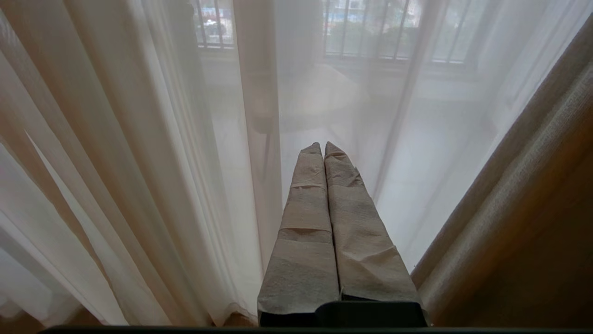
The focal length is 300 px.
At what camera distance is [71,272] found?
22.99 inches

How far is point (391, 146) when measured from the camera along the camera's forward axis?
44.7cm

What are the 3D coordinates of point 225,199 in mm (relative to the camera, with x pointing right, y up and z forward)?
(-125, -49, 525)

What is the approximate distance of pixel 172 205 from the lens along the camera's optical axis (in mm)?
503

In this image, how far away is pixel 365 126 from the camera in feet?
1.432

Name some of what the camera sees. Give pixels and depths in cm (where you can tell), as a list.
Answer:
- sheer (153, 138)
- pale floor (444, 158): 44.5 cm

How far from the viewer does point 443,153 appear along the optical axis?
0.441 meters

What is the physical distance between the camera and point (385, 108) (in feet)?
1.361

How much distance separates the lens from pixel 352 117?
0.429 metres

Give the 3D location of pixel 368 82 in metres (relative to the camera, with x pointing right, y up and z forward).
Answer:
(0.094, 0.117, 0.399)

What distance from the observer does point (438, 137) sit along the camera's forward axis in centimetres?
42.8
